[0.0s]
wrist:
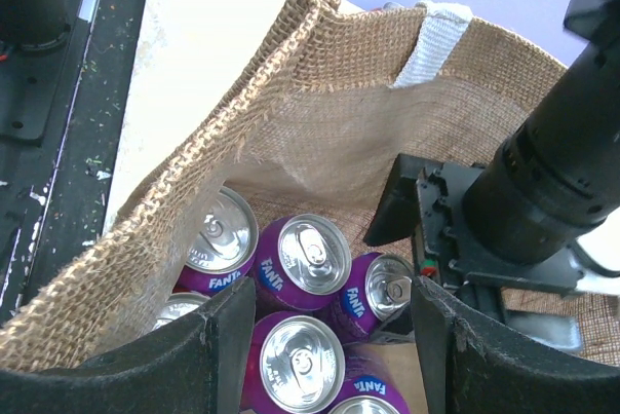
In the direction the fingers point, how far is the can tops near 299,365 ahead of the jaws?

About 6 millimeters.

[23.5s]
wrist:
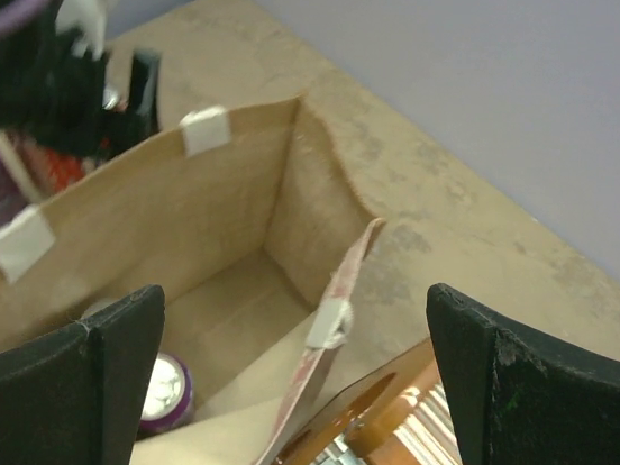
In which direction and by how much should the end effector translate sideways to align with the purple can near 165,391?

114 millimeters left.

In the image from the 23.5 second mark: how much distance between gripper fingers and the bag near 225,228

About 336 millimeters.

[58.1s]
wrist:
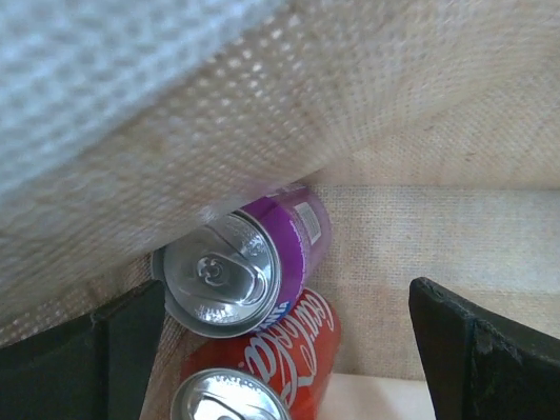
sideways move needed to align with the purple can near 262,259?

9 millimeters left.

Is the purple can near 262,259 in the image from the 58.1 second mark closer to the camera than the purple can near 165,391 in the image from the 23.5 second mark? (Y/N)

Y.

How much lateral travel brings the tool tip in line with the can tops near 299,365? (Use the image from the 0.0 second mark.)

19 millimeters left.

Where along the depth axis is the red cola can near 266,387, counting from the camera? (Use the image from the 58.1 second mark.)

About 164 millimeters.

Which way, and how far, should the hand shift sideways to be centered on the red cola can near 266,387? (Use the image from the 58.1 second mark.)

8 millimeters left.

